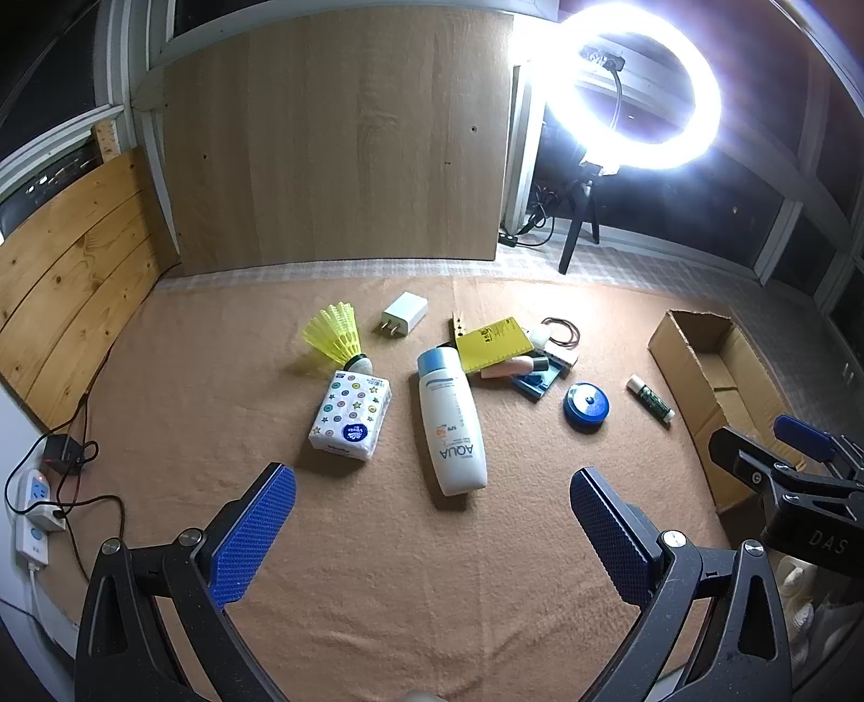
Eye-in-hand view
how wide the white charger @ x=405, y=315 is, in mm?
about 40 mm
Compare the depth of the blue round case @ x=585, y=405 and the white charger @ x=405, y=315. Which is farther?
the white charger
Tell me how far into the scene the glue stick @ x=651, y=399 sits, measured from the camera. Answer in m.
about 0.320 m
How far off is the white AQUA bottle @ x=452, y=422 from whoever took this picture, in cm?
about 27.8 cm
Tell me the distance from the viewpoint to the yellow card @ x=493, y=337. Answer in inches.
about 13.5 in
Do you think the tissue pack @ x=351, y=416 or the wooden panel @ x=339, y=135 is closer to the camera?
the tissue pack
